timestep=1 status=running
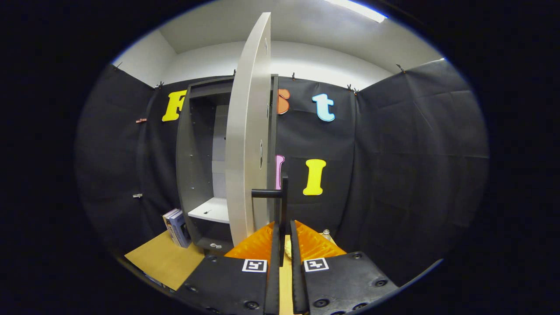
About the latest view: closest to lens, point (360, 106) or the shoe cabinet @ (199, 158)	the shoe cabinet @ (199, 158)
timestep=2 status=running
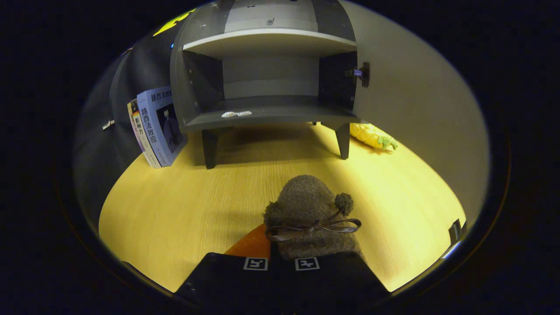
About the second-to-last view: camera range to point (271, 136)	406 millimeters
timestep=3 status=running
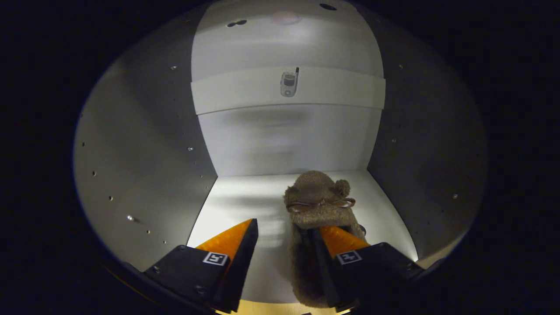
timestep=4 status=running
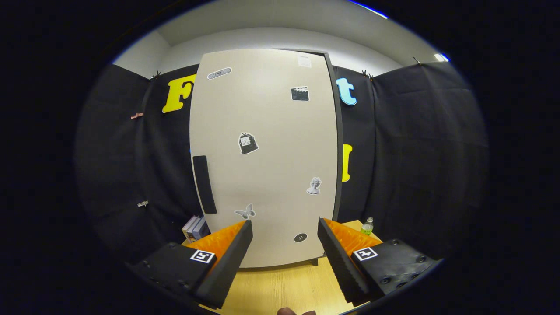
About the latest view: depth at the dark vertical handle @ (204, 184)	251 millimeters
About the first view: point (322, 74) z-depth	962 millimeters
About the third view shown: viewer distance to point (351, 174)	289 millimeters
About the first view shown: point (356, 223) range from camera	879 millimeters
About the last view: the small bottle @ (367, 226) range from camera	500 millimeters
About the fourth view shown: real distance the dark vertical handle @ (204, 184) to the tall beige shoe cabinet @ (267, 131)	172 millimeters
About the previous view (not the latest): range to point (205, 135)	235 millimeters
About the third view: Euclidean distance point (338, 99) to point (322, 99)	28 millimeters
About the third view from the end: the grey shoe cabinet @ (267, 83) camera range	415 millimeters
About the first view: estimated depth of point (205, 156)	639 millimeters
